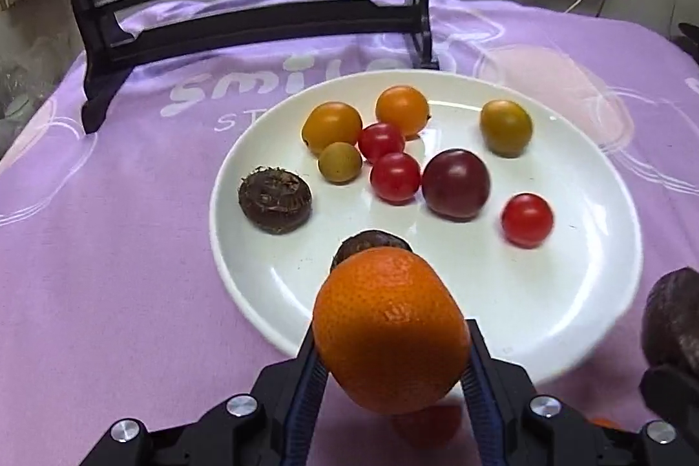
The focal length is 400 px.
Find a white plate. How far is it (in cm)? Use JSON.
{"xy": [543, 305], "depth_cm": 20.8}
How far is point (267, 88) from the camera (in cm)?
32.8
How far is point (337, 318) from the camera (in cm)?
9.2
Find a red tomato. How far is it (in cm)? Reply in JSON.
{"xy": [528, 218], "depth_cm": 21.6}
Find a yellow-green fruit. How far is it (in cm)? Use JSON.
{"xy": [338, 162], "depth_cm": 24.6}
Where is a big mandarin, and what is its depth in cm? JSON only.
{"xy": [389, 328], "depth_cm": 8.8}
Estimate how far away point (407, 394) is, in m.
0.10
